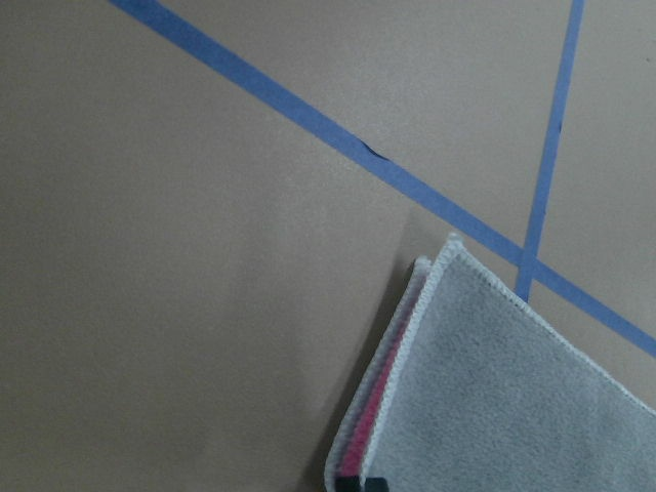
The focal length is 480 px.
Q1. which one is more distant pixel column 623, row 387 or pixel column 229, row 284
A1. Pixel column 623, row 387

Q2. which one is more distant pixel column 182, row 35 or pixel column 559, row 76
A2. Pixel column 559, row 76

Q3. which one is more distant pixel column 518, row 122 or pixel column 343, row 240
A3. Pixel column 518, row 122

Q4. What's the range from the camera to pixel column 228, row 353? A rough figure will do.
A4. Approximately 6 in

